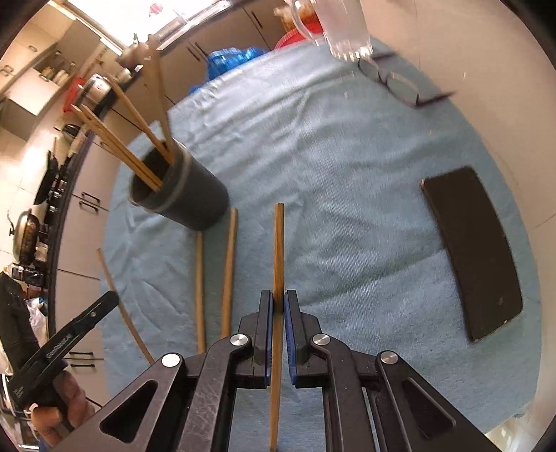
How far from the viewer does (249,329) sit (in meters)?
0.084

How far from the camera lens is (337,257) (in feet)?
0.648

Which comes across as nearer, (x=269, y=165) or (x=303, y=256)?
(x=303, y=256)

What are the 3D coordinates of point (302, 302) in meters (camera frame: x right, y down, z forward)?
(0.023, 0.071, 0.196)

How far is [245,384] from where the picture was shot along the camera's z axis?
58 mm

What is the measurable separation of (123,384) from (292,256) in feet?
1.294

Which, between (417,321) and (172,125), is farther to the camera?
(172,125)

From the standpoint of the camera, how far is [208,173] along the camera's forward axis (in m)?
0.242

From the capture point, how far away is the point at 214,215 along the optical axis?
0.851 ft

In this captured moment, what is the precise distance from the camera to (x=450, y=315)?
136 millimetres

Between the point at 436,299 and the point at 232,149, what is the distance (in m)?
0.312

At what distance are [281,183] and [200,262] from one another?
135mm

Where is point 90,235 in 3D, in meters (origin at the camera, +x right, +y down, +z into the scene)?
(-0.935, 0.031, 0.804)

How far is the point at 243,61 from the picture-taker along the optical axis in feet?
1.775

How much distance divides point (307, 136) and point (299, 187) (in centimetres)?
7.5

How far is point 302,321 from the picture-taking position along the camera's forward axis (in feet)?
0.291
